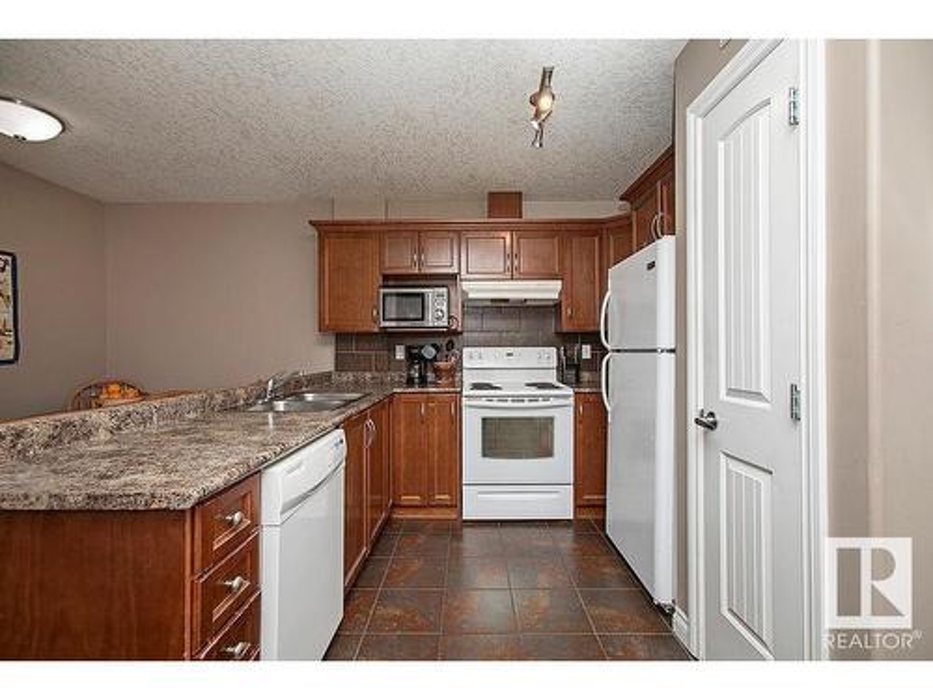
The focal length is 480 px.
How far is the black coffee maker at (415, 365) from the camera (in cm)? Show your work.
Endpoints: (417, 345), (417, 386)
True size ≈ 33.5 cm
Apparent size = 386 - 345 = 41 px
Distance from the camera = focal length × true size / apparent size = 480 × 33.5 / 41 = 392.2 cm
